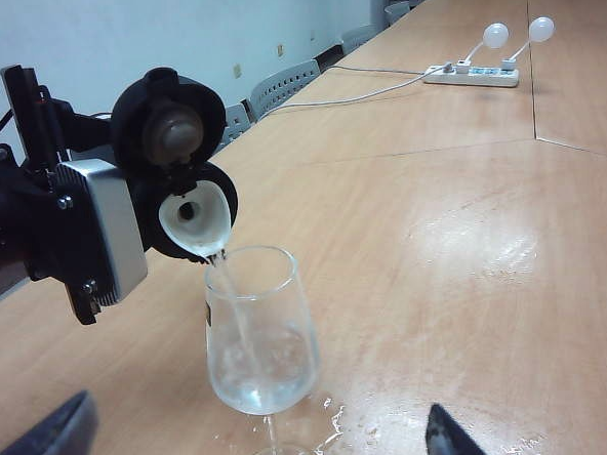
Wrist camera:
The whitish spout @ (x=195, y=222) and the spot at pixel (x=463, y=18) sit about 2840 mm from each other.
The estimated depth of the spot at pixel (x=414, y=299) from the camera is 606 mm.
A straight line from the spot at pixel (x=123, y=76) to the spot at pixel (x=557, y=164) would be 2485 mm long.
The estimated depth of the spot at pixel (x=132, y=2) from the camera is 2684 mm.
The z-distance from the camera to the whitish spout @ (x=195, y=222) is 287 mm.
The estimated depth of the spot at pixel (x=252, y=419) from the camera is 464 mm.
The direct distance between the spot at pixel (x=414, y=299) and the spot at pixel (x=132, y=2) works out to 2742 mm.
